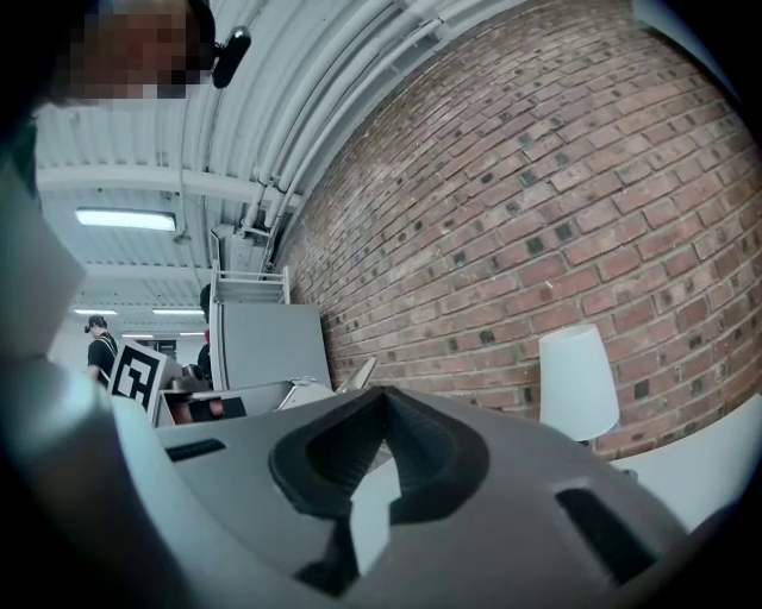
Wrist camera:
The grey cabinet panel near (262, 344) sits 0.72 meters from the camera.
